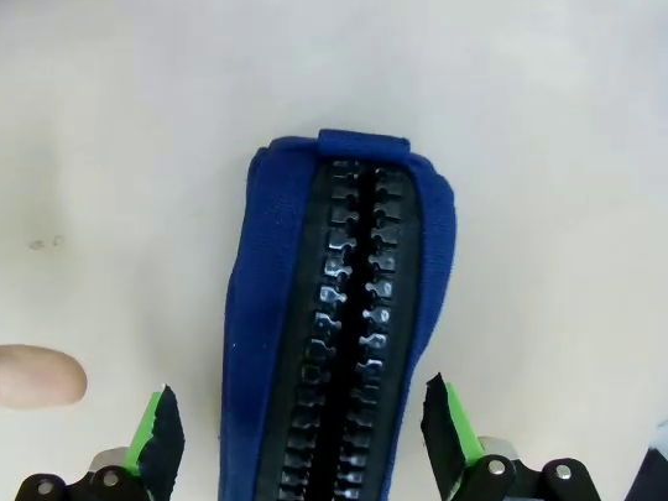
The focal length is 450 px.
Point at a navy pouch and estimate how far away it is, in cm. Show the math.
Pixel: (342, 269)
Opposite edges: (226, 329), (416, 362)
Span in the image = √((416 − 226)² + (362 − 329)²) = 193 px
Actual span ≈ 5.8 cm
Distance from the camera = focal length × actual span ÷ span in the image = 450 × 5.8 ÷ 193 = 13.5 cm
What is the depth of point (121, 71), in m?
0.194
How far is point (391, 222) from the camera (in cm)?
12.7
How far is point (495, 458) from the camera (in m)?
0.095
